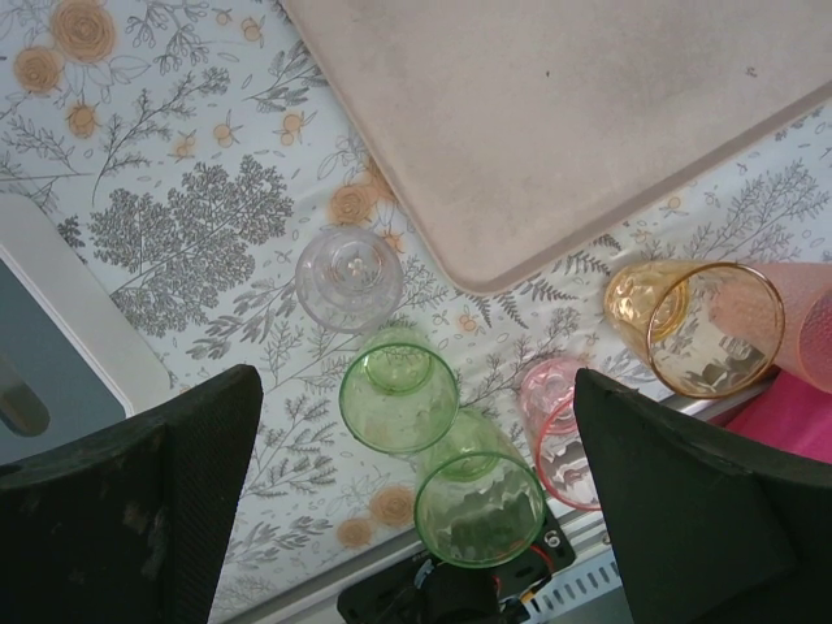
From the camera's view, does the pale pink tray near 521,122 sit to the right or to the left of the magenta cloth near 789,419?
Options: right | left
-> left
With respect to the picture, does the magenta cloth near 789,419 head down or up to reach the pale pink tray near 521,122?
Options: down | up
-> up
